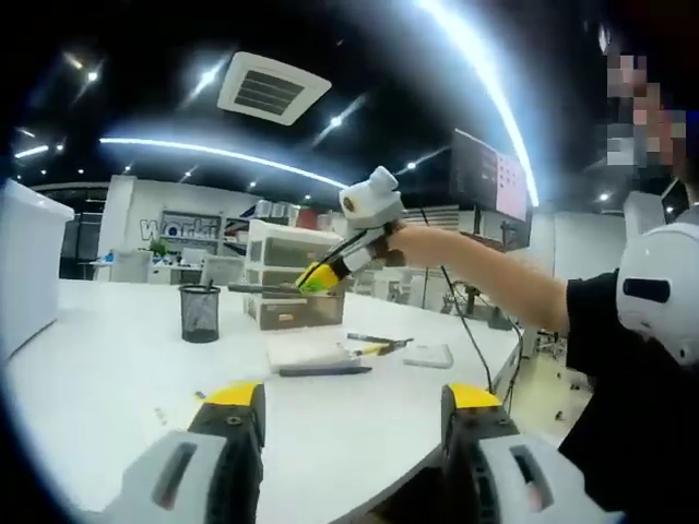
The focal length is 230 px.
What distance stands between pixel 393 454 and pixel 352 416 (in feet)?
0.24

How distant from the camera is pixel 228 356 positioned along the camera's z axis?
0.32 meters

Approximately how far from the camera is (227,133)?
2.55 metres

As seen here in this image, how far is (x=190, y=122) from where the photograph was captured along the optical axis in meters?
2.05

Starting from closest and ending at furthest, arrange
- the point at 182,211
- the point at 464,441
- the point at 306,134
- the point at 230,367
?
the point at 464,441, the point at 230,367, the point at 306,134, the point at 182,211

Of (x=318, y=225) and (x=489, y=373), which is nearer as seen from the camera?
(x=489, y=373)

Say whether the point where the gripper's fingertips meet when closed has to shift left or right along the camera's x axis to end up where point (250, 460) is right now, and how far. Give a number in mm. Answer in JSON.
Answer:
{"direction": "left", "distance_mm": 31}

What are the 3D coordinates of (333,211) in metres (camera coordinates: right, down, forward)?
(-0.568, -1.799, 6.178)

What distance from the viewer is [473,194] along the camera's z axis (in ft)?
2.93

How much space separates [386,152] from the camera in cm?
324.3

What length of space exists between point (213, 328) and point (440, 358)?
1.396 feet

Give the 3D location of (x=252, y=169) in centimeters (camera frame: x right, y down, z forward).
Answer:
(-202.8, -213.4, 394.3)

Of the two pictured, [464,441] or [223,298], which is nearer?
[464,441]

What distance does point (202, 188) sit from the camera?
4.20 m

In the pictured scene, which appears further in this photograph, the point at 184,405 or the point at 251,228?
the point at 251,228

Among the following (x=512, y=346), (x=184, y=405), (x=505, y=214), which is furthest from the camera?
(x=505, y=214)

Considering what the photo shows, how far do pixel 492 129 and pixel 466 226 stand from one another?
2.99m

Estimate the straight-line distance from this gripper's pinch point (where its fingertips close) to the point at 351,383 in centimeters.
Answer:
20.1

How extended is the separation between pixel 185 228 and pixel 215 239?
0.79 m

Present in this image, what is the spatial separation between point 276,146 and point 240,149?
63.2cm

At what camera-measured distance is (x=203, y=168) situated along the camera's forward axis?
11.793 ft

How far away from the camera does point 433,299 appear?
16.819 feet

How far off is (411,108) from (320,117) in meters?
1.13

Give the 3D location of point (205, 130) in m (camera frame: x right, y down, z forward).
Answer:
(-2.162, -2.128, 2.332)

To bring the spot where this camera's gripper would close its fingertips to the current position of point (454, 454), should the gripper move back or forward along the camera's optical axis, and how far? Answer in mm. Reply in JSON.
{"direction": "back", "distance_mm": 65}

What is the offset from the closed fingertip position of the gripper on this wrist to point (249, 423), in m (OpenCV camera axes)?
(-0.033, -0.001, -0.063)

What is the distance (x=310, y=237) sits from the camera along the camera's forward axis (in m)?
0.51
